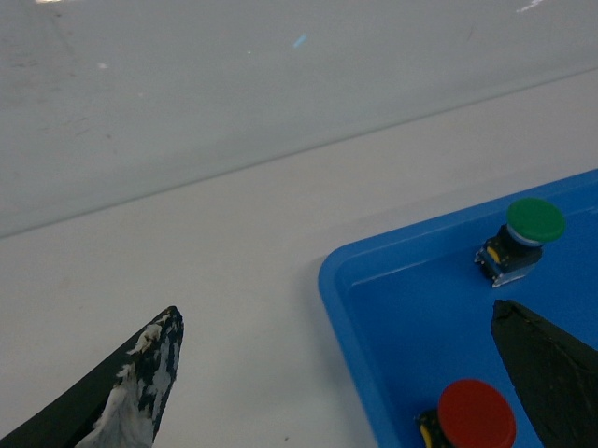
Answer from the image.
Find which of the red button and the blue tray is closer to the robot's fingertips.
The red button
